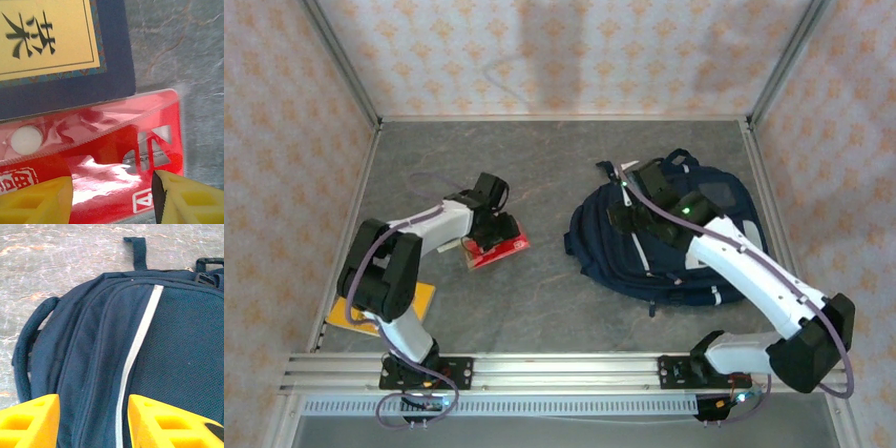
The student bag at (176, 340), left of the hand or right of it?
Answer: Right.
